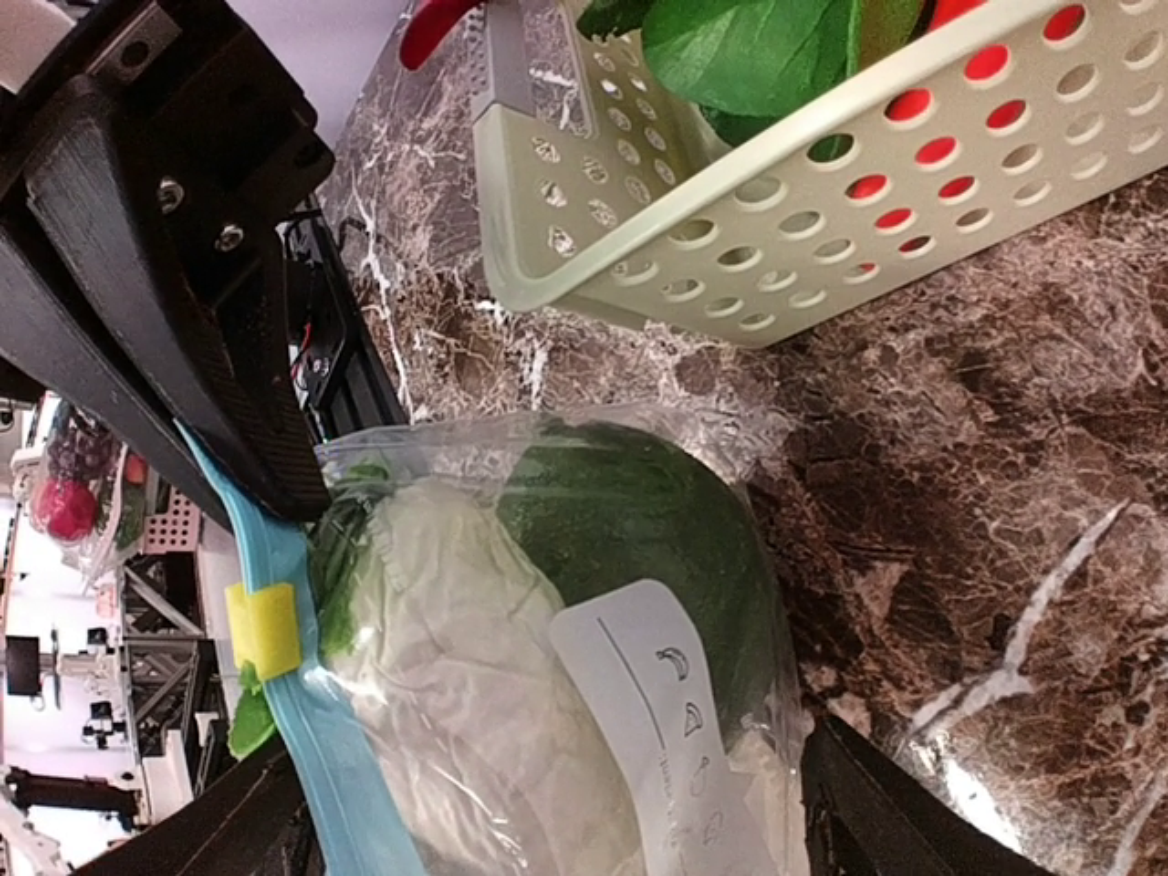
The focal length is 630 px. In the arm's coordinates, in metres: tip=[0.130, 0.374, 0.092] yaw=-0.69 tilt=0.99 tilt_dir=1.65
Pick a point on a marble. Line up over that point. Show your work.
Marble: at (955, 448)
Where the gripper would land: (568, 756)
Error right in the image ≈ 0.045 m
Error up in the image ≈ 0.055 m
Image right, in the arm's axes = (cos(yaw), sin(yaw)) = (cos(-0.69), sin(-0.69)) = (0.771, -0.637)
Image up, in the arm's axes = (-sin(yaw), cos(yaw)) = (0.637, 0.771)
Move = error right × image right + error up × image up = 0.045 × (0.771, -0.637) + 0.055 × (0.637, 0.771) = (0.070, 0.014) m
Goal = tip + move = (0.130, 0.374) + (0.070, 0.014) = (0.200, 0.388) m
Distance to move = √(0.070² + 0.014²) = 0.071 m
Lined up already (within 0.02 m)? 0.071 ≥ 0.02, so no
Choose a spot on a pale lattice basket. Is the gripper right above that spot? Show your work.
Pale lattice basket: at (630, 223)
Where the gripper would land: (568, 756)
Error right in the image ≈ 0.016 m
Error up in the image ≈ 0.087 m
Image right, in the arm's axes = (cos(yaw), sin(yaw)) = (cos(-0.69), sin(-0.69)) = (0.771, -0.637)
Image up, in the arm's axes = (-sin(yaw), cos(yaw)) = (0.637, 0.771)
Move = error right × image right + error up × image up = 0.016 × (0.771, -0.637) + 0.087 × (0.637, 0.771) = (0.068, 0.057) m
Goal = tip + move = (0.130, 0.374) + (0.068, 0.057) = (0.198, 0.431) m
Distance to move = √(0.068² + 0.057²) = 0.089 m
Lined up (within 0.02 m)? 0.089 ≥ 0.02, so no
